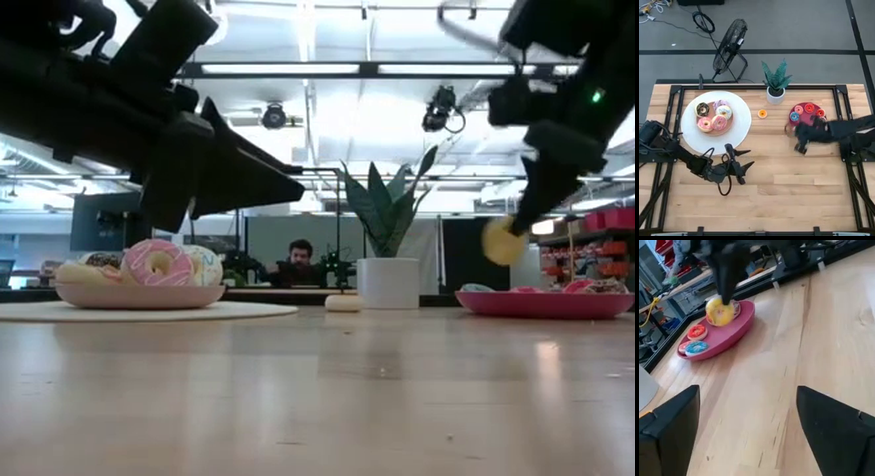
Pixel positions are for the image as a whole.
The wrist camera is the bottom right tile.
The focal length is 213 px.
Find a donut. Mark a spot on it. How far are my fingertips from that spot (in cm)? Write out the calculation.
Where the fingertips would meet: pixel (750, 397), depth ≈ 11.0 cm
Donut: pixel (720, 312), depth ≈ 48.7 cm
Forward = object depth - fingertip depth = 48.7 - 11.0 = 37.7 cm
Right of the fingertips ≈ -3.5 cm
Down from the fingertips ≈ -12.9 cm
Straight-line distance = sqrt(forward^2 + right^2 + down^2) = sqrt(37.7^2 + (-3.5)^2 + (-12.9)^2) = 40.0 cm
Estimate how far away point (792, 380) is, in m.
0.257
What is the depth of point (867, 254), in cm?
39.9
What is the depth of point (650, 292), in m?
2.518
